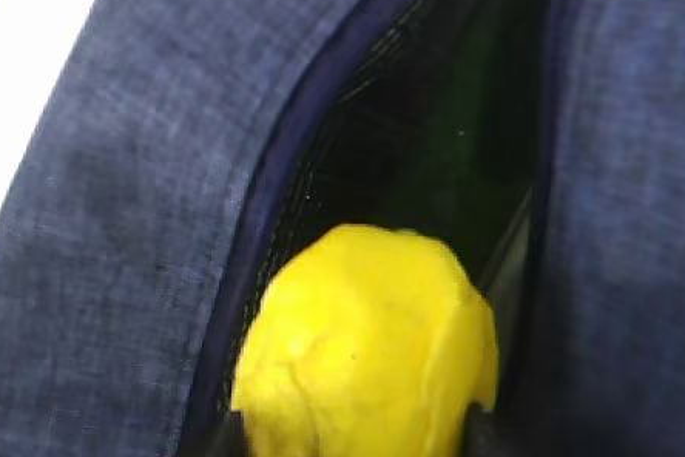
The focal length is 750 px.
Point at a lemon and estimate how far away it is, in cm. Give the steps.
Pixel: (369, 354)
Opposite edges: (233, 401), (457, 456)
Span in the image = sqrt((457 - 233)^2 + (456 - 401)^2) = 231 px
Actual span: about 3.6 cm
Distance from the camera = focal length * actual span / span in the image = 750 * 3.6 / 231 = 11.7 cm
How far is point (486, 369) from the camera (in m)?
0.122
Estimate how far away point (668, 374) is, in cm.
11.8
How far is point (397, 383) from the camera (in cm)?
10.6
